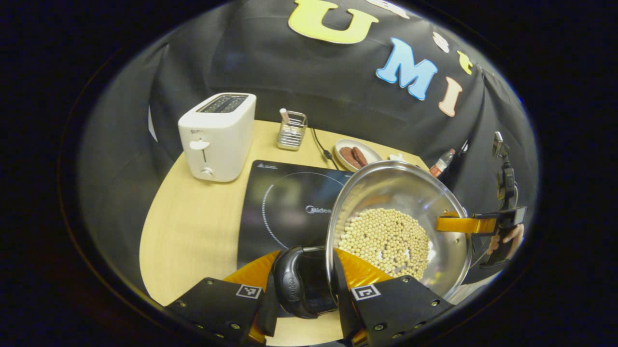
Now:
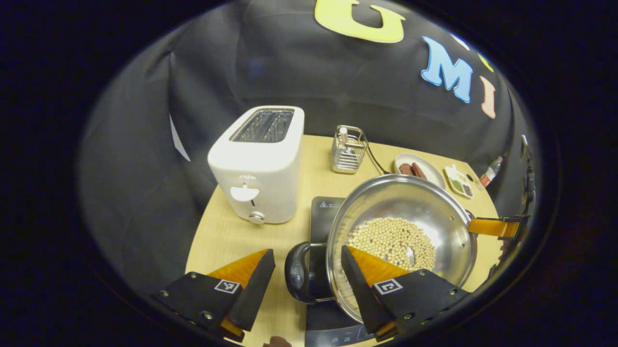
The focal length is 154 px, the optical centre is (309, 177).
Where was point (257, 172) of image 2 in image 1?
[210, 128]
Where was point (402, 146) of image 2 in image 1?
[349, 135]
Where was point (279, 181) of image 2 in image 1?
[224, 138]
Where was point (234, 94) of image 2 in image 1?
[206, 83]
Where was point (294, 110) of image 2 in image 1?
[249, 95]
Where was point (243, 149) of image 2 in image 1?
[204, 116]
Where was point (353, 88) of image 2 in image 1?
[306, 82]
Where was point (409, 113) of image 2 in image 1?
[358, 106]
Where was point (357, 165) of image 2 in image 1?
[299, 143]
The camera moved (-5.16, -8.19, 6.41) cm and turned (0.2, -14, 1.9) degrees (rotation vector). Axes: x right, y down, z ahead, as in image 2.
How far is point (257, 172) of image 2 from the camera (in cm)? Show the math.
In image 1: (210, 128)
Lens distortion: too large to triangulate
Depth by eye ≈ 19.0 cm
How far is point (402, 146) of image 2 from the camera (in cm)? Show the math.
In image 1: (349, 135)
Lens distortion: too large to triangulate
Depth by eye ≈ 59.7 cm
